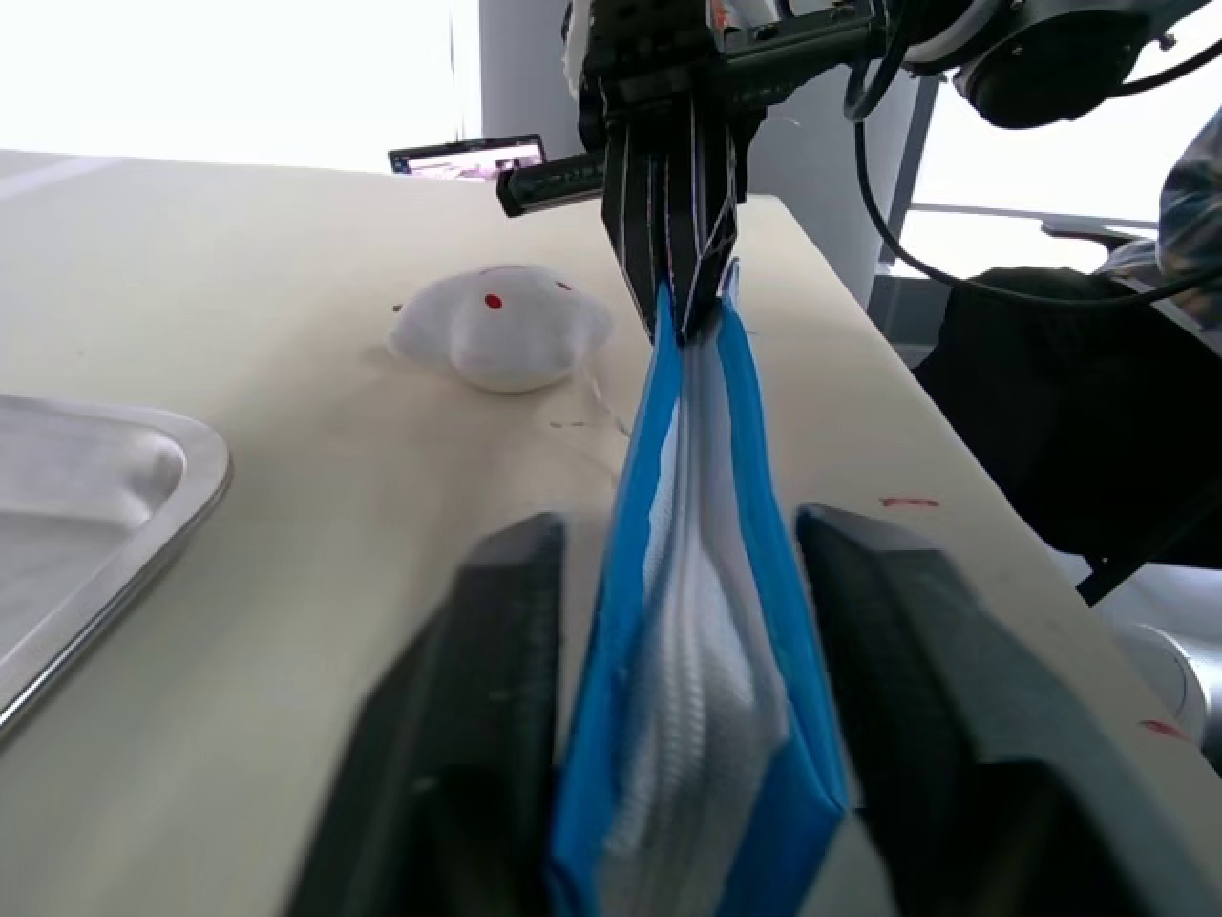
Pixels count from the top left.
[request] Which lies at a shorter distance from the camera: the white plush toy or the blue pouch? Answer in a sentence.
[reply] The blue pouch is in front.
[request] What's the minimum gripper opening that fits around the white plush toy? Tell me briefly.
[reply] Close to 5.2 cm.
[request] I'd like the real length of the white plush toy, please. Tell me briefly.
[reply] Maybe 9.0 cm.
